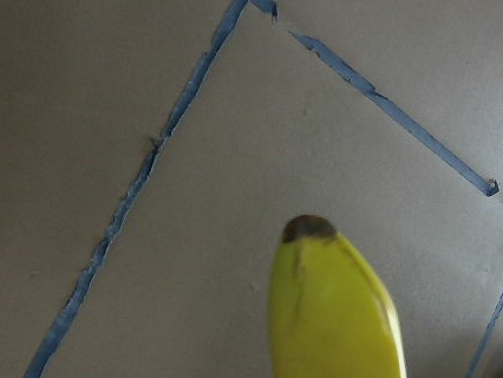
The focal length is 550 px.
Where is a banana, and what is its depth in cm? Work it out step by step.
Location: (339, 373)
Edge pixels: (270, 348), (400, 334)
Span in pixels = sqrt((400 - 270)**2 + (348 - 334)**2) = 131 px
Actual span ~ 3.6 cm
Depth = focal length * actual span / span in pixels = 550 * 3.6 / 131 = 15.1 cm
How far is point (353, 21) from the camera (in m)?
0.386
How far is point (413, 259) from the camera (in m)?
0.469
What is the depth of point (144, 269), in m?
0.330
